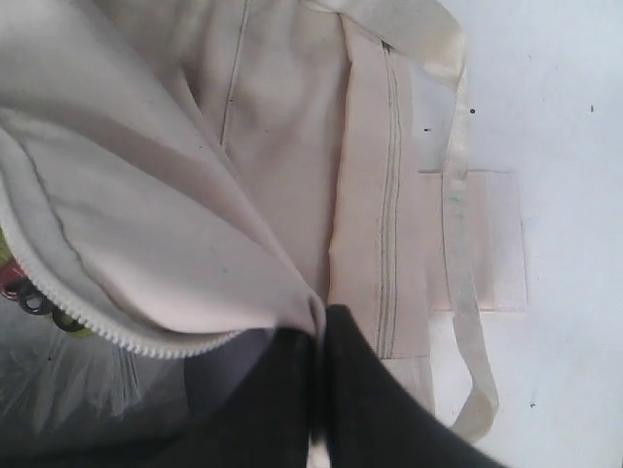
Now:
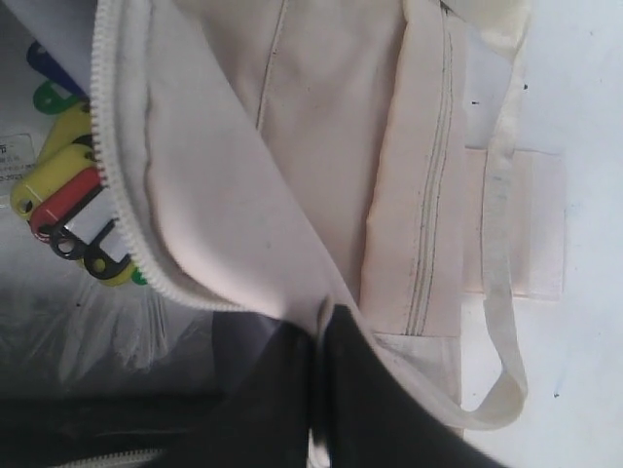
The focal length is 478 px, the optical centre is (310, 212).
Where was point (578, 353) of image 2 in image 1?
[548, 361]
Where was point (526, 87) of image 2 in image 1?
[473, 111]
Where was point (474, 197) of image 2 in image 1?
[434, 219]
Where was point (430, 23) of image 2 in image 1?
[373, 62]
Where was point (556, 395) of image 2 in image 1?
[532, 405]
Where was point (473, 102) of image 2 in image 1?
[425, 130]
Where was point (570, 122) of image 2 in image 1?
[518, 141]
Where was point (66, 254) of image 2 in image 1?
[34, 310]
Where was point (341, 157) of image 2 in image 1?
[299, 192]
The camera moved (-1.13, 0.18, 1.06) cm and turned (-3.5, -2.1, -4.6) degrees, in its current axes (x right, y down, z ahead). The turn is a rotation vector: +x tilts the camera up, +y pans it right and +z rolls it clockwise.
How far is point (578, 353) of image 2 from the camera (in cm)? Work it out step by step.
Match in image 1: (548, 361)
Lens distortion: small
Corrected for the turn = (548, 361) rotated by (3.5, 2.1, 4.6) degrees = (554, 351)
Shift in x = 554 − 578 = -24 px
Pixels from centre = 554 − 310 = 244 px
Depth = (focal length × move right − pixels from centre × move ahead) ÷ shift = (478 × (-1.13) − 244 × 1.06) ÷ (-24) = (-540.14 − 258.64) ÷ (-24) = -798.78 ÷ (-24) = 33.3 cm
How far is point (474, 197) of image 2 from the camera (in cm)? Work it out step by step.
Match in image 1: (434, 219)
Lens distortion: small
Corrected for the turn = (434, 219) rotated by (3.5, 2.1, 4.6) degrees = (453, 200)
Shift in x = 453 − 474 = -21 px
Pixels from centre = 453 − 310 = 143 px
Depth = (focal length × move right − pixels from centre × move ahead) ÷ shift = (478 × (-1.13) − 143 × 1.06) ÷ (-21) = (-540.14 − 151.58) ÷ (-21) = -691.72 ÷ (-21) = 32.9 cm
